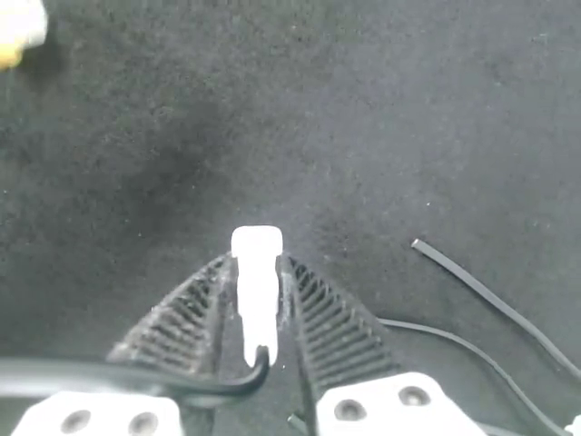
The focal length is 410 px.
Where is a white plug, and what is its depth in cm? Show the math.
Position in the image: (257, 244)
Edge pixels: (256, 226), (256, 350)
Size in pixels = 350 − 226 = 124 px
Real size ≈ 3.8 cm
Distance = focal length × real size / size in pixels = 410 × 3.8 / 124 = 12.6 cm
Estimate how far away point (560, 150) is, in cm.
20.2
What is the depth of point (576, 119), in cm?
20.3
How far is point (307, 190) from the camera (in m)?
0.187
